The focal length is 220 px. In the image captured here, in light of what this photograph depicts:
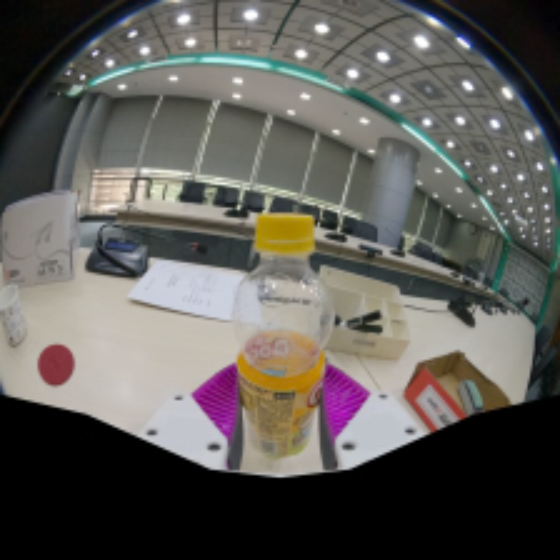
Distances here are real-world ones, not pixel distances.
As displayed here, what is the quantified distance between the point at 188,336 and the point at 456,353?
1.890 feet

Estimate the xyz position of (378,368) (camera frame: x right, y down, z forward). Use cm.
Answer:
(19.7, 17.9, 37.9)

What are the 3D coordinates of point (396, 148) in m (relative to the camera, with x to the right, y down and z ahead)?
(2.437, -2.745, 3.485)

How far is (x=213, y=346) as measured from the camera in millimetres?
345

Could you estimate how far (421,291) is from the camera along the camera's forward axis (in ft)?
9.686

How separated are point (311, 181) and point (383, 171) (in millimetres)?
2090

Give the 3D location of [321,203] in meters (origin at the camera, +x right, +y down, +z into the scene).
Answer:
(1.136, -2.099, 5.756)

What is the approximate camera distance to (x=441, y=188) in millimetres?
5166

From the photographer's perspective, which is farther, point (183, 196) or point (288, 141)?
point (288, 141)

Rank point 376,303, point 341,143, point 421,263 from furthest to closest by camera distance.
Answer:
point 341,143, point 421,263, point 376,303

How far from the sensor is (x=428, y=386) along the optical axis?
26.8 centimetres

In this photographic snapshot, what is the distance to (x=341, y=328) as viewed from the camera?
15.51 inches

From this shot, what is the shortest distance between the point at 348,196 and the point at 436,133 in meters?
3.664

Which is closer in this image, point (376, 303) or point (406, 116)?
point (376, 303)

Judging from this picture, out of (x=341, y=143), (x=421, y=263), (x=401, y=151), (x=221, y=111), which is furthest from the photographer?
(x=341, y=143)

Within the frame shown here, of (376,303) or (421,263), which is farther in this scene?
(421,263)

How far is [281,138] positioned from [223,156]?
1.499m

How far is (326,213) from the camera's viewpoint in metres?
5.851

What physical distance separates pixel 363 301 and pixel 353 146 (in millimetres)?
6263

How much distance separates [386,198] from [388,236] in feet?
2.564

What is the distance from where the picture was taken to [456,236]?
7.473 m

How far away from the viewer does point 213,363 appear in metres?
0.308

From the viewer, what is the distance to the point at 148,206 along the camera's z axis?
158.8 centimetres
